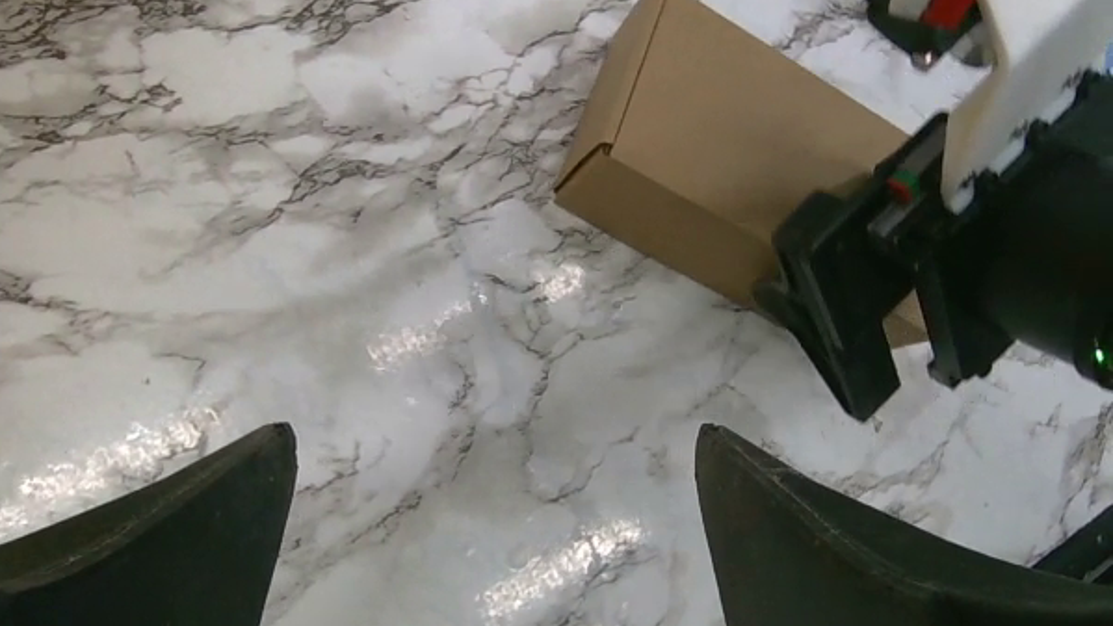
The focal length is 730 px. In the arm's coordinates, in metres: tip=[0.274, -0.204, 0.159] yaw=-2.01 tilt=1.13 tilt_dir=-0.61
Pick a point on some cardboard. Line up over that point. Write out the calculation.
Cardboard: at (707, 136)
Going straight down, the gripper lands at: (381, 479)
Offset right in the image ~ 0.118 m
Offset up in the image ~ 0.137 m
Image right, in the arm's axes = (cos(yaw), sin(yaw)) = (cos(-2.01), sin(-2.01)) = (-0.425, -0.905)
Image up, in the arm's axes = (-sin(yaw), cos(yaw)) = (0.905, -0.425)
Move = offset right * image right + offset up * image up = 0.118 * (-0.425, -0.905) + 0.137 * (0.905, -0.425) = (0.074, -0.165) m
Goal = tip + move = (0.274, -0.204) + (0.074, -0.165) = (0.348, -0.369) m
Length of the move = sqrt(0.074**2 + (-0.165)**2) = 0.181 m
Lined up before the move (within 0.02 m)? 0.181 >= 0.02, so no
